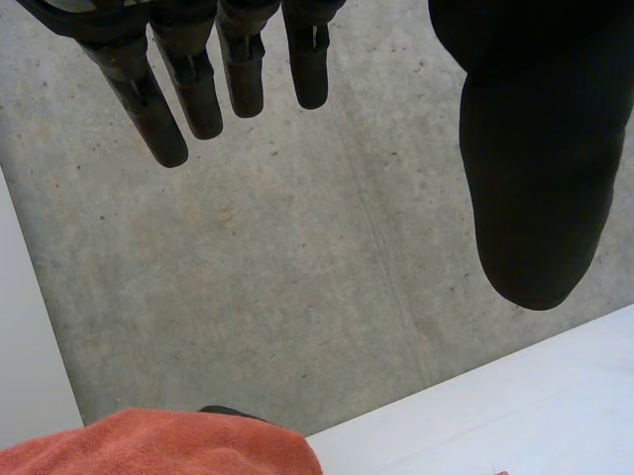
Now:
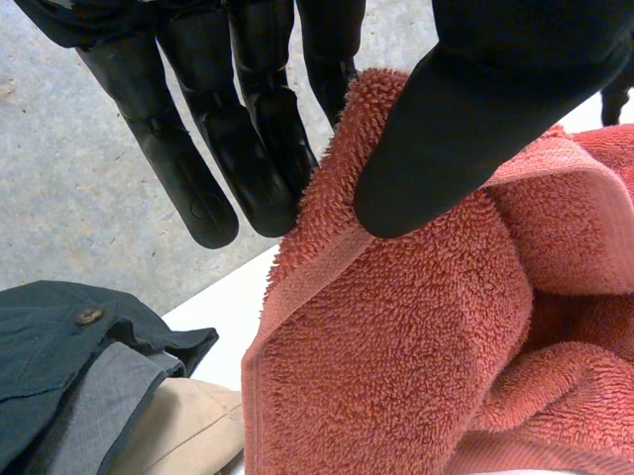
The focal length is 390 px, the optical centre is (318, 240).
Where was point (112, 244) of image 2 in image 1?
[271, 360]
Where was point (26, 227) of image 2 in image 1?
[208, 330]
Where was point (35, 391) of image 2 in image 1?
out of view
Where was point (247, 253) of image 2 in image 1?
[390, 394]
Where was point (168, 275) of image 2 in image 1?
[312, 400]
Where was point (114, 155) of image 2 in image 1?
[292, 280]
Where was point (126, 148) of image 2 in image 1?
[303, 275]
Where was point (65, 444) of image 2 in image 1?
out of view
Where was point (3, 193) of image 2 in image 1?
[200, 299]
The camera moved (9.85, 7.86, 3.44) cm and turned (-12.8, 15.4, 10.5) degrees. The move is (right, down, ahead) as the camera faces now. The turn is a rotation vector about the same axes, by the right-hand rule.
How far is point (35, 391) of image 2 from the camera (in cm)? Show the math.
In image 1: out of view, so can't triangulate
Depth ≈ 20.9 cm
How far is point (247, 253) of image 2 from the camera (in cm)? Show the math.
In image 1: (390, 394)
Lens distortion: small
Corrected for the turn = (390, 394) rotated by (12.8, -15.4, -10.5) degrees = (301, 293)
Parallax in x = 301 - 247 = 54 px
Pixels from centre = 301 - 318 = -17 px
Depth = (focal length × move right - pixels from centre × move ahead) / parallax = (390 × 9.85 - (-17) × 3.44) / 54 = (3841.5 - (-58.48)) / 54 = 3899.98 / 54 = 72.2 cm
